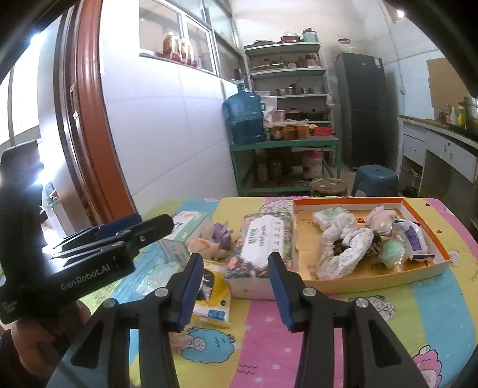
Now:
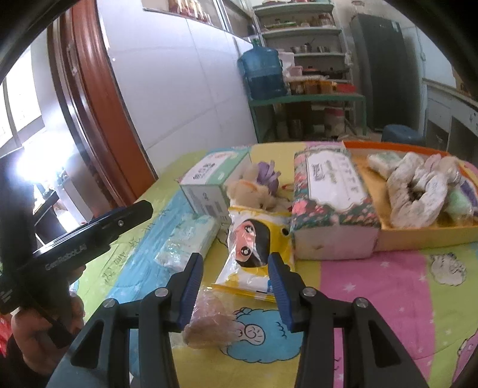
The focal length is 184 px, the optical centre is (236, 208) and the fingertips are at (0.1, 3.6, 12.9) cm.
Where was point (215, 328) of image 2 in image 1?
[173, 336]
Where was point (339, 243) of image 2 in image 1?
[259, 289]
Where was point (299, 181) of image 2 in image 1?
[238, 243]
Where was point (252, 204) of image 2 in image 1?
[205, 257]
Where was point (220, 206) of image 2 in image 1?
[184, 256]
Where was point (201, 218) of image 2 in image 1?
[170, 263]
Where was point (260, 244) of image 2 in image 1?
[207, 285]
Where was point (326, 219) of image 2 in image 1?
[246, 273]
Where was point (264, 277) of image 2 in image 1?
[206, 307]
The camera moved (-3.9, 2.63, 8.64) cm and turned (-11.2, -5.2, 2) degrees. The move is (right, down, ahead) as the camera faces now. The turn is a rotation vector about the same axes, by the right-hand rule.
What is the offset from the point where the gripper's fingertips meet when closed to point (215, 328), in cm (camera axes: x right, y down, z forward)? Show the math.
In image 1: (173, 336)
Lens distortion: too large to triangulate
Estimated depth ≈ 12.4 cm
Right of the camera ≈ -1.7 cm
Down from the camera ≈ 9.6 cm
Offset = (right, down, depth) - fingertips = (-1.7, 9.6, 12.4) - (0.1, 3.6, 12.9) = (-1.8, 6.0, -0.5) cm
Would closing now pinch that exact spot? no
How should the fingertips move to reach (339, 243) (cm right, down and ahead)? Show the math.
In image 1: (259, 289)
Lens distortion: too large to triangulate
Estimated depth ≈ 14.5 cm
Right of the camera ≈ 9.3 cm
Down from the camera ≈ 3.2 cm
Offset = (right, down, depth) - fingertips = (9.3, 3.2, 14.5) - (0.1, 3.6, 12.9) = (9.2, -0.4, 1.6) cm
Would closing now pinch that exact spot? no
